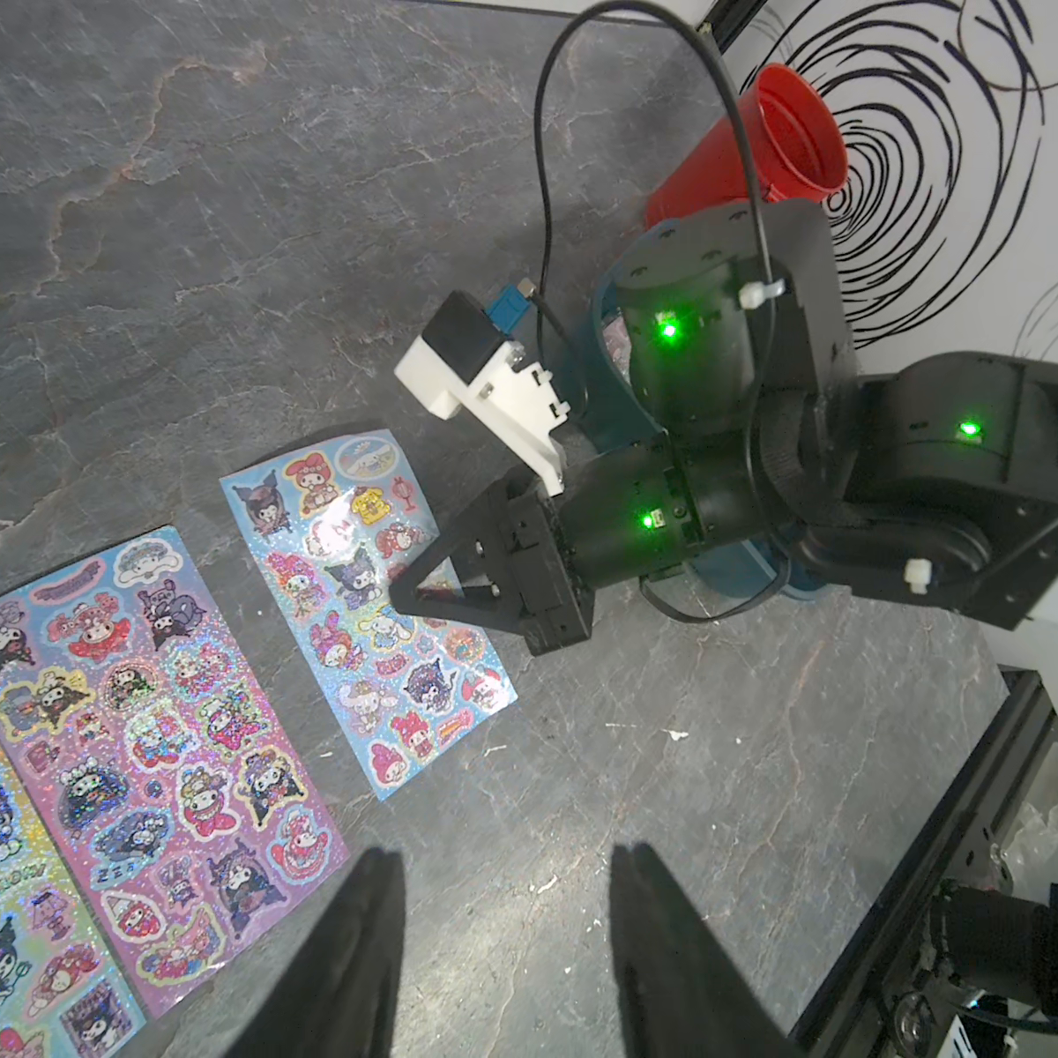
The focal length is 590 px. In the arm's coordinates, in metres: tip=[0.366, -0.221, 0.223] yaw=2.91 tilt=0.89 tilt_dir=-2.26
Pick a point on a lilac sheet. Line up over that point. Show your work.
Lilac sheet: at (177, 733)
Where the gripper would land: (284, 782)
Gap right in the image ≈ -0.047 m
Gap up in the image ≈ 0.021 m
Image right, in the arm's axes = (cos(yaw), sin(yaw)) = (cos(2.91), sin(2.91)) = (-0.973, 0.230)
Image up, in the arm's axes = (-sin(yaw), cos(yaw)) = (-0.230, -0.973)
Move = gap right · image right + gap up · image up = -0.047 · (-0.973, 0.230) + 0.021 · (-0.230, -0.973) = (0.041, -0.031) m
Target = tip + move = (0.366, -0.221) + (0.041, -0.031) = (0.407, -0.252) m
Length of the move = √(0.041² + (-0.031)²) = 0.051 m
Already lined up (within 0.02 m)? 0.051 ≥ 0.02, so no
